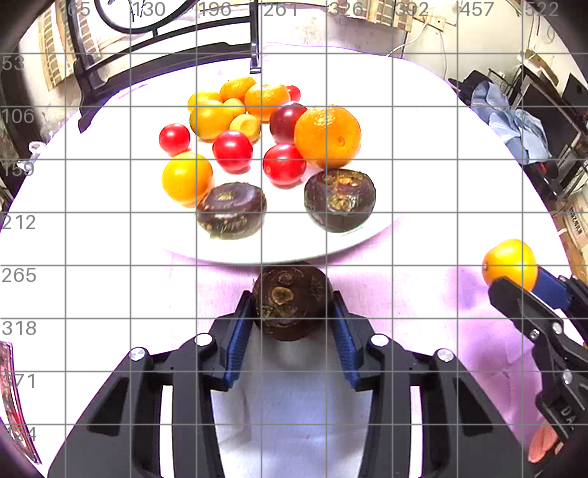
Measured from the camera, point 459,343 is 11 cm away.
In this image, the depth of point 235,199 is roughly 12 cm.
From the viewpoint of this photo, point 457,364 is 6 cm away.
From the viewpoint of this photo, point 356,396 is 10 cm away.
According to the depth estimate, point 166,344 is 11 cm from the camera.
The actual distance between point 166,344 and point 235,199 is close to 10 cm.
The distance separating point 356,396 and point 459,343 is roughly 8 cm.
